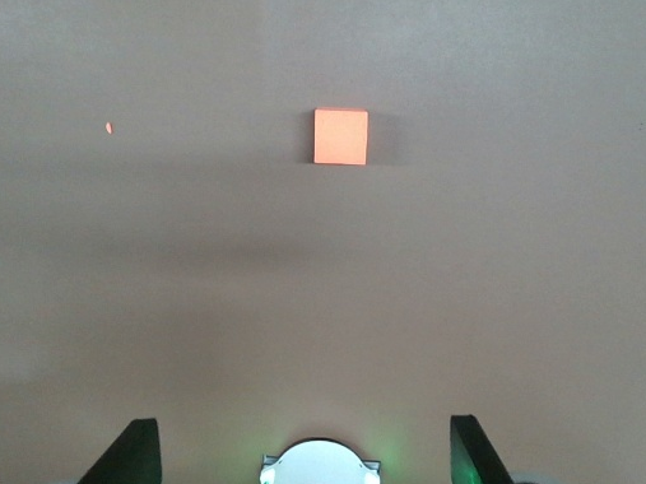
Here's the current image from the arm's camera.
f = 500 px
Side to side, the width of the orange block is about 6.1 centimetres.
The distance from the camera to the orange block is 57.0 centimetres.
